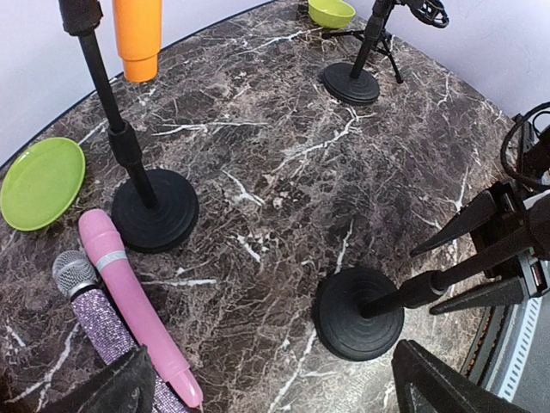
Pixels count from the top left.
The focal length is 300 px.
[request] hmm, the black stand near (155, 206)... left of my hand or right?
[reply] Left
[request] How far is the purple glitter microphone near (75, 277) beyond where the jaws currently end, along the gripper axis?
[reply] About 13.7 cm
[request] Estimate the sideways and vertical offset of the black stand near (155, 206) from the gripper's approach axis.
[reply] Left 13.2 cm, down 4.2 cm
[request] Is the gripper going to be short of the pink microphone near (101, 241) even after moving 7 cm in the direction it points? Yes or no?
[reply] Yes
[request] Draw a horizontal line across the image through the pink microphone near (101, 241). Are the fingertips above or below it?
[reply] Below
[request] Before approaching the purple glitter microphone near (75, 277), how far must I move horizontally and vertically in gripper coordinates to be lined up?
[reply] Left 19.9 cm, down 7.9 cm
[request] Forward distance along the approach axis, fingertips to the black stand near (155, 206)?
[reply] About 23.2 cm
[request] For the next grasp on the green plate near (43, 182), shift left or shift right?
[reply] Left
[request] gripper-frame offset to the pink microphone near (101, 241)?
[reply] Left 17.8 cm, down 5.7 cm, forward 17.5 cm
